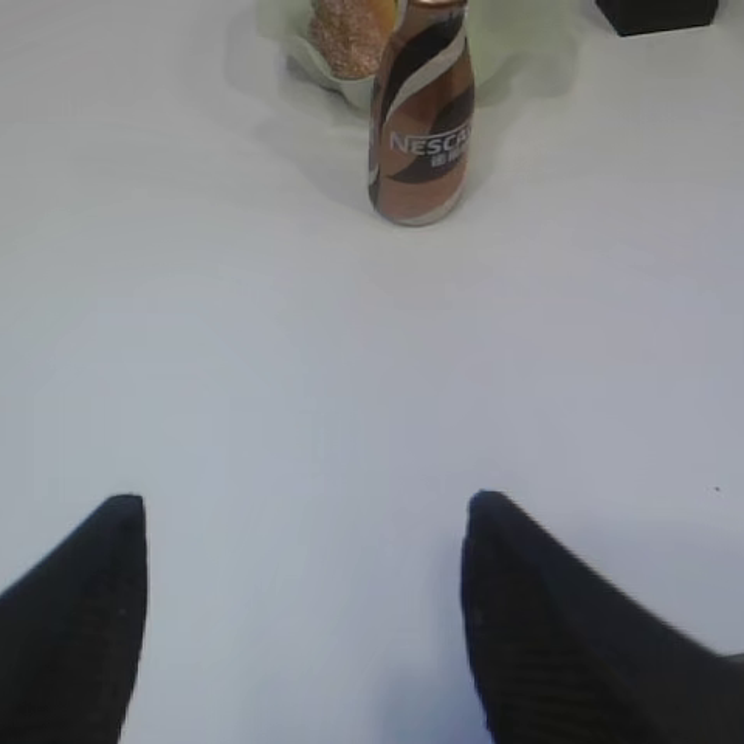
Query: How far to the left or right of where the gripper is pointing is the bottle at (425, 86)?
Result: Right by 6.4 centimeters.
Query: How far away from the viewer does the bottle at (425, 86) sit?
Result: 38.8 centimeters.
Query: Operator here: in the gripper camera, should I jog up or down to aim at the bottle at (425, 86)?
Result: Up.
